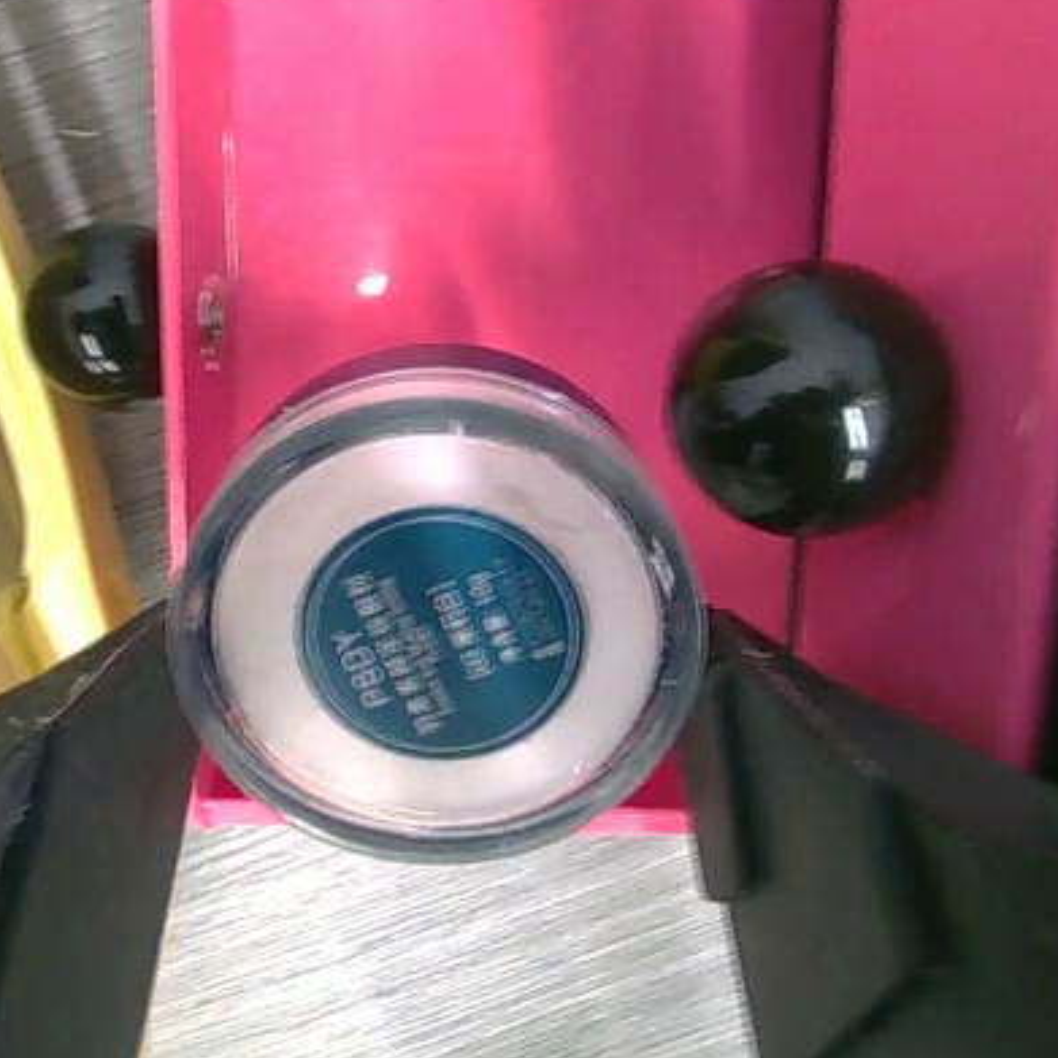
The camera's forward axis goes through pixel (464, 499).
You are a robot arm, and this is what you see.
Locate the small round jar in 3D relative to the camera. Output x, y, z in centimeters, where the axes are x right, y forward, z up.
(-0.3, 11.6, -1.4)

